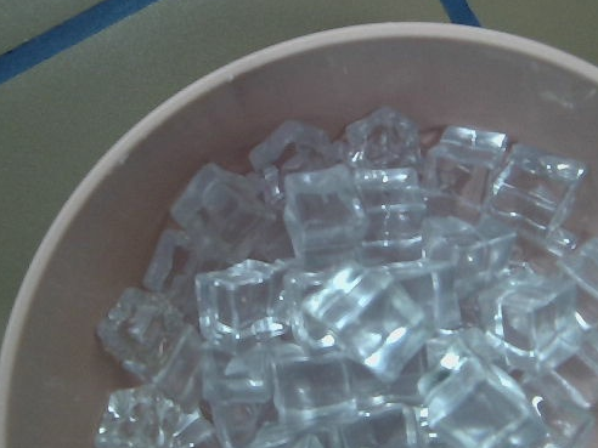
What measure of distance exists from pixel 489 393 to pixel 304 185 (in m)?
0.08

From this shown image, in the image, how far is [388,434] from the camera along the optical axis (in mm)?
176

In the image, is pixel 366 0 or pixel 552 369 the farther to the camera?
pixel 366 0

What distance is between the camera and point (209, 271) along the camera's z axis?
18.1 centimetres

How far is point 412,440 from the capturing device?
0.582ft

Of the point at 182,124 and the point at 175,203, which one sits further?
the point at 175,203

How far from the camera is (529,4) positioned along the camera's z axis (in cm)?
23.7

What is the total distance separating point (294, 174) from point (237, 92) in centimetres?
3.7

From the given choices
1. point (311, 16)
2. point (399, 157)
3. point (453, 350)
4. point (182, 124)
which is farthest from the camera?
point (311, 16)

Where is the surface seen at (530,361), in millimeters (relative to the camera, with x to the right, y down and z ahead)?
(73, 43, 184)

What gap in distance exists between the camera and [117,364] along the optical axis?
182 millimetres

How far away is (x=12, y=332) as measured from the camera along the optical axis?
0.13m

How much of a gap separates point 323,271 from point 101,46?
133mm

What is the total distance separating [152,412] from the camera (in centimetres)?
18.2

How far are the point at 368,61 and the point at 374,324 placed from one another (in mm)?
69

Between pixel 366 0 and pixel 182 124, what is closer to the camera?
pixel 182 124

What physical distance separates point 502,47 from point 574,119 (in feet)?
0.12

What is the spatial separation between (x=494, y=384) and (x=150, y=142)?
0.362 ft

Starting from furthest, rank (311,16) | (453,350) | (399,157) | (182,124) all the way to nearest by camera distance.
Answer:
(311,16), (399,157), (453,350), (182,124)

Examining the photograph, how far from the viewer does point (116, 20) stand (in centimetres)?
22.2

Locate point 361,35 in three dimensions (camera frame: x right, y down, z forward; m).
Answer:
(0.015, -0.045, 0.134)

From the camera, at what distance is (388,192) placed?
7.04 inches

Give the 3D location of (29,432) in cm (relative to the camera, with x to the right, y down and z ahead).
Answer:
(-6.8, 5.3, 14.0)
